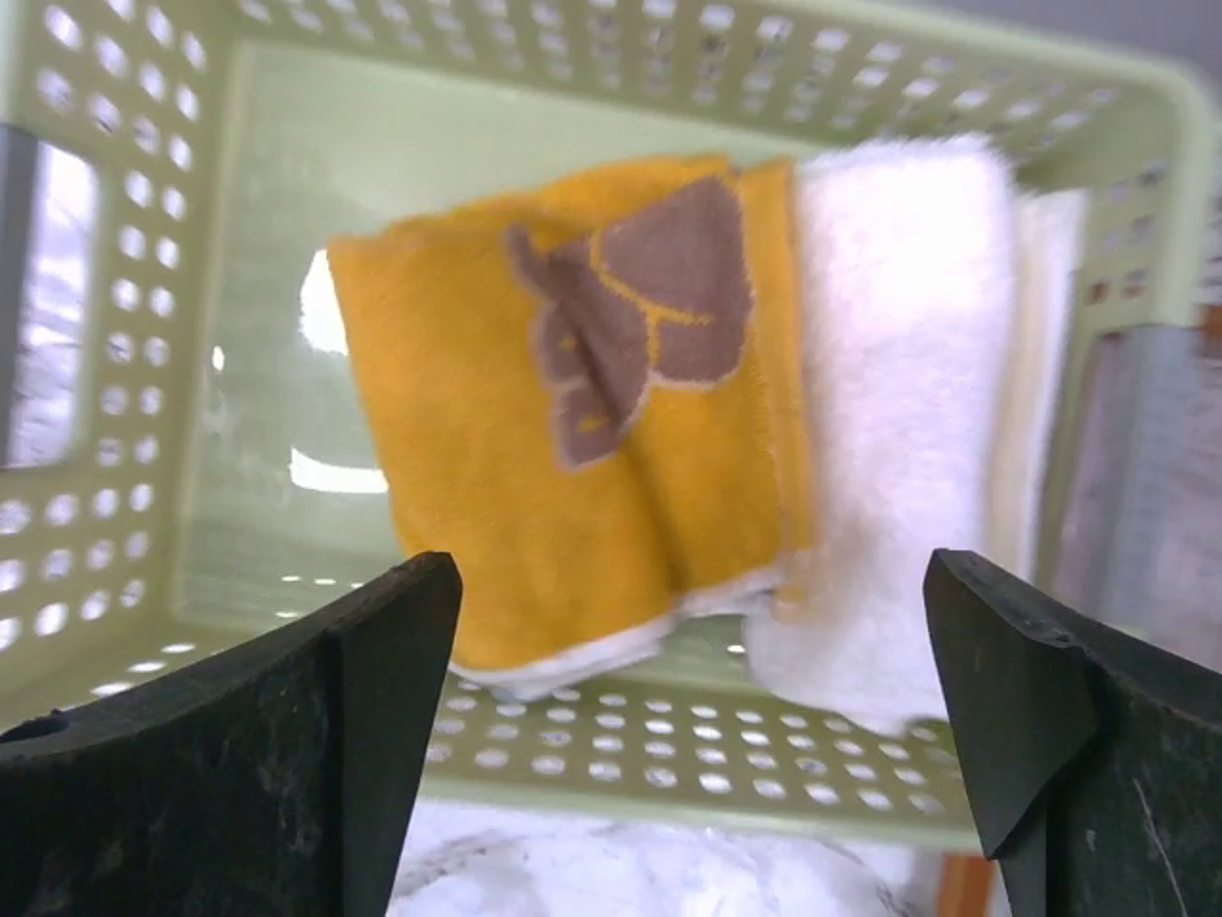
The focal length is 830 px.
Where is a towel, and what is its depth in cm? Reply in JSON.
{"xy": [571, 314], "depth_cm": 25.3}
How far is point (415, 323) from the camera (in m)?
0.221
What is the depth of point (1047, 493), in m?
0.244
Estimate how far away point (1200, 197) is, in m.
0.210
